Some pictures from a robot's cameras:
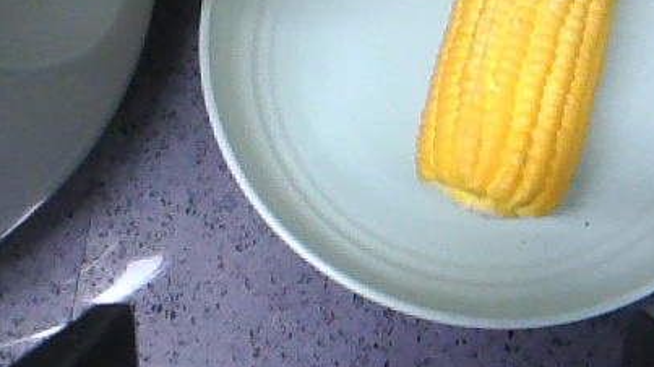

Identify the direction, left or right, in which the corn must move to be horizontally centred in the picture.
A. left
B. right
A. left
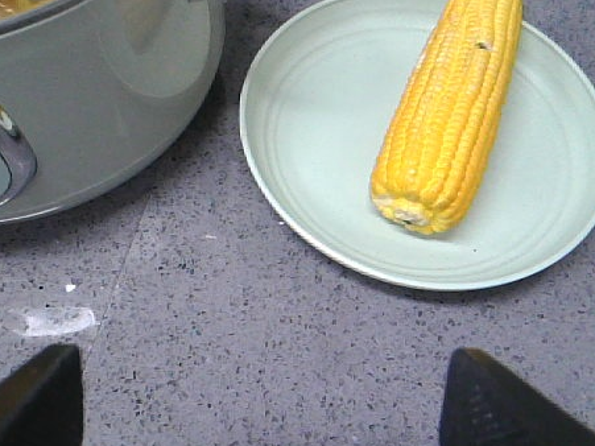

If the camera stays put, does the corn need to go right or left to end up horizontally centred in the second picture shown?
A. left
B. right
A. left
